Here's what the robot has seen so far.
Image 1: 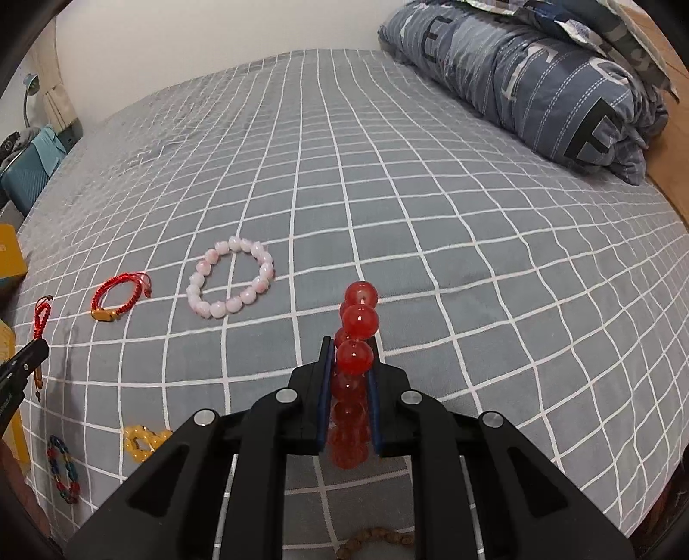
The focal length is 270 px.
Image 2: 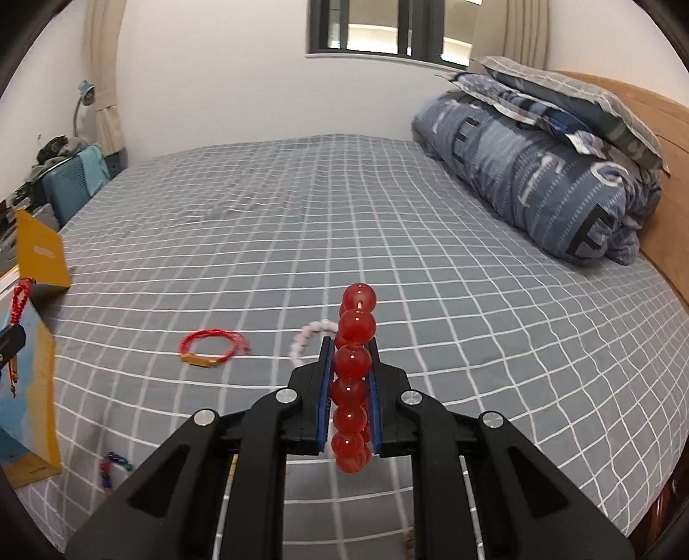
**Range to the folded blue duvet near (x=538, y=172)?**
41.5 cm

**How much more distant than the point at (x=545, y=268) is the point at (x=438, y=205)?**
22.0 cm

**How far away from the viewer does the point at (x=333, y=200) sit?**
62.7 cm

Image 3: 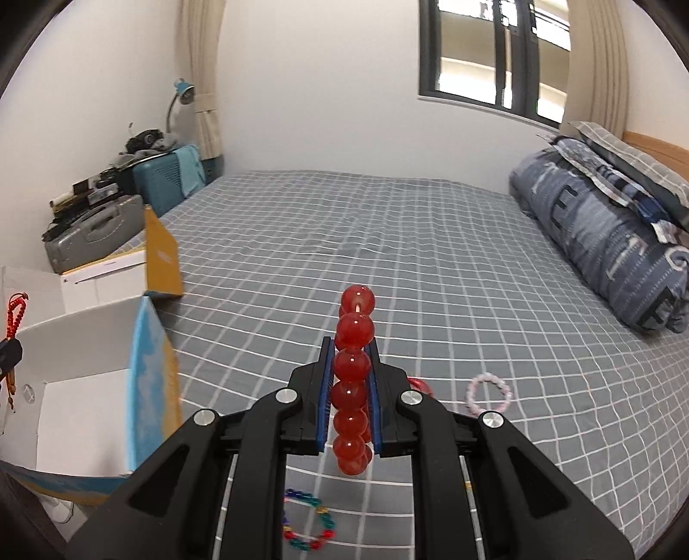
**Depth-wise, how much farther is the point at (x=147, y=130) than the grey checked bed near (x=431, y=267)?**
16.2 cm

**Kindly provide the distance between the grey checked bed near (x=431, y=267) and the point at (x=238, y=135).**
112.7 cm

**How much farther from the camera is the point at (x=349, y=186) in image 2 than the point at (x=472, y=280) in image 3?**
14.2 cm

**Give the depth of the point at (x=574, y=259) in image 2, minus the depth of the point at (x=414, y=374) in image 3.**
7.4 cm

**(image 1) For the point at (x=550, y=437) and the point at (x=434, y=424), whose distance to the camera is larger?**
the point at (x=550, y=437)

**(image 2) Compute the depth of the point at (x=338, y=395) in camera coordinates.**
9.7 cm

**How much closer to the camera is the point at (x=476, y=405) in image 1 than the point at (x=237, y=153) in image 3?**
101.0 cm

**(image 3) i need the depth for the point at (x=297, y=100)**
97.1 cm

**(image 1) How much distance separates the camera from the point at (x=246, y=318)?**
16.8 cm

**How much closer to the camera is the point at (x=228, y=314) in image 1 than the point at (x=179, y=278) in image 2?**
18.8 cm

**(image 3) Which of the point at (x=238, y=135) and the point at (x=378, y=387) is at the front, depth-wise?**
the point at (x=378, y=387)

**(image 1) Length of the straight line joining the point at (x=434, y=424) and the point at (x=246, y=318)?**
14.2 cm

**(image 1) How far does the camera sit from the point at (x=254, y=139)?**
36.9 cm

